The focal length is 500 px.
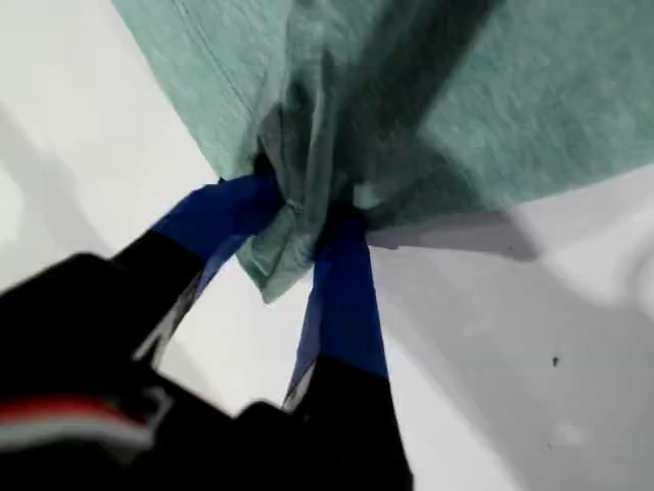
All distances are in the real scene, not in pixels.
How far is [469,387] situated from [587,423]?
1.24 inches

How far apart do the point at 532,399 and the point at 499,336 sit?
21 mm

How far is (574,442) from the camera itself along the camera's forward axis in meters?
0.141

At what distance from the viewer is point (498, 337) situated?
0.139m

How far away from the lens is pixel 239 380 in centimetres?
21.5

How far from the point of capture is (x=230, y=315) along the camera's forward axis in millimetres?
199

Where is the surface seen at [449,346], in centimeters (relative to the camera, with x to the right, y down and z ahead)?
(3.7, 3.0, 14.9)

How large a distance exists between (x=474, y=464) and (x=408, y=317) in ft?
0.186

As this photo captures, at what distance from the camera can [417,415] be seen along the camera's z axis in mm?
168

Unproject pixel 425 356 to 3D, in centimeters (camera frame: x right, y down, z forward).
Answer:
(3.1, 3.4, 15.5)

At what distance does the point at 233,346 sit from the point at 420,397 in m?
0.081

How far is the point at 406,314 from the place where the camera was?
0.152 metres

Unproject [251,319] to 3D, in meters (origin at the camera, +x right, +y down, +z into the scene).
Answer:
(-0.028, 0.029, 0.193)

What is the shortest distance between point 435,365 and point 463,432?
26 mm

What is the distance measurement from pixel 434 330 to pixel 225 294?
8.6 centimetres

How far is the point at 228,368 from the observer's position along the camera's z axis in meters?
0.215

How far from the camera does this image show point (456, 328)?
14.5cm

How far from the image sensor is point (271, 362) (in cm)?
19.8
